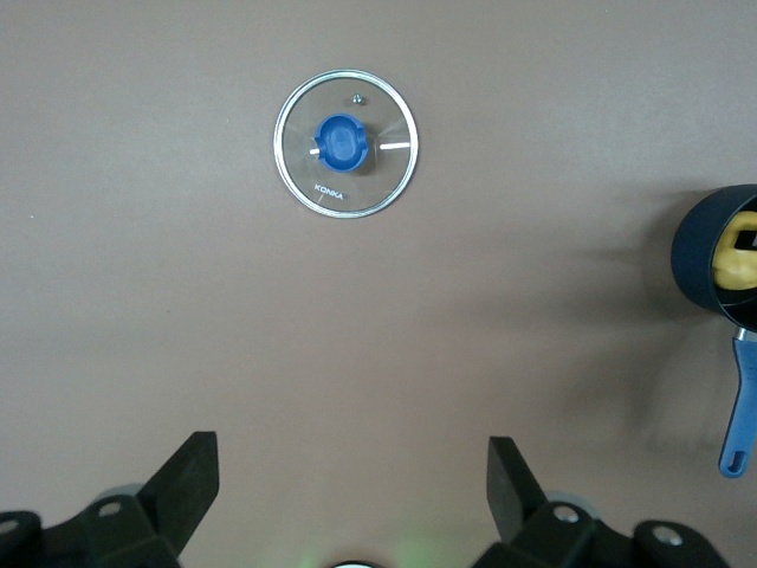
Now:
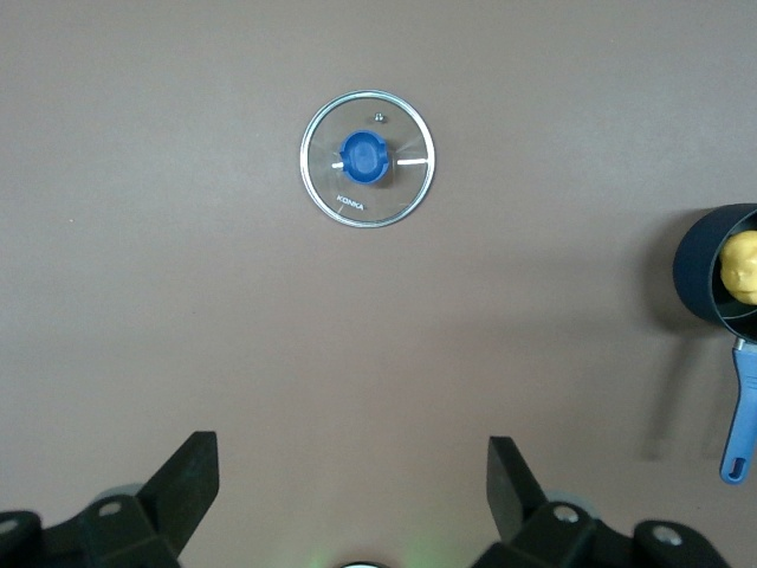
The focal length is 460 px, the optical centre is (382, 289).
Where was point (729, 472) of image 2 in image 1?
[728, 466]
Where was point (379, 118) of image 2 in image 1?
[357, 100]
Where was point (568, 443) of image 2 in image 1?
[562, 436]
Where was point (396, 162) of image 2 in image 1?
[379, 147]
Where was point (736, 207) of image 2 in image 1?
[739, 188]
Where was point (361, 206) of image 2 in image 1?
[340, 195]
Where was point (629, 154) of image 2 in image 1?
[625, 133]
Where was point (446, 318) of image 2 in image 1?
[434, 311]
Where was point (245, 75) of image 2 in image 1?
[212, 55]
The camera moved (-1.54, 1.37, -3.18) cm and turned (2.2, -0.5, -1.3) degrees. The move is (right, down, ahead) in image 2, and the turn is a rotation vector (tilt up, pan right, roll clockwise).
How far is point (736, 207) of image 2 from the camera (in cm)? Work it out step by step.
Same point in image 1: (739, 188)
Lens distortion: small
With the camera's turn undone = (739, 188) rotated by (-2.2, 0.5, 1.3) degrees = (745, 214)
Shift in x = 745 − 736 = 9 px, too small to triangulate
Depth ≈ 55.2 cm
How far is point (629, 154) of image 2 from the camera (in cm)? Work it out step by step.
Same point in image 1: (625, 133)
Lens distortion: small
With the camera's turn undone = (625, 133) rotated by (-2.2, 0.5, 1.3) degrees = (630, 157)
Shift in y = 157 − 154 = 3 px, too small to triangulate
Depth ≈ 58.1 cm
